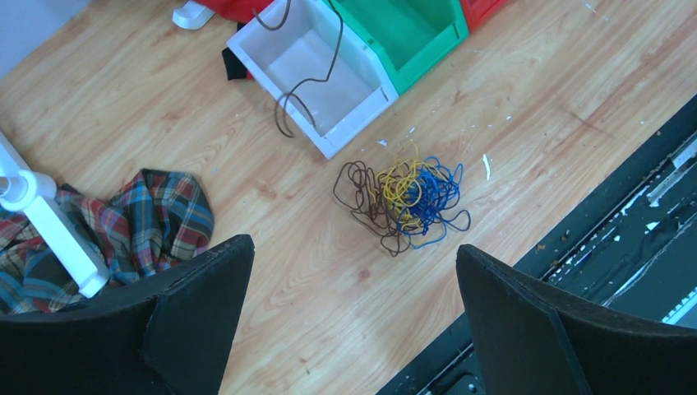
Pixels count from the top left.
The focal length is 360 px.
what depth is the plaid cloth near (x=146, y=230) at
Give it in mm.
427
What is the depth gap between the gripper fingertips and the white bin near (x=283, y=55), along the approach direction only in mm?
394
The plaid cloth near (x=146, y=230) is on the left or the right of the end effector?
left
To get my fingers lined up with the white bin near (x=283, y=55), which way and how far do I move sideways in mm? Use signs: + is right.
-106
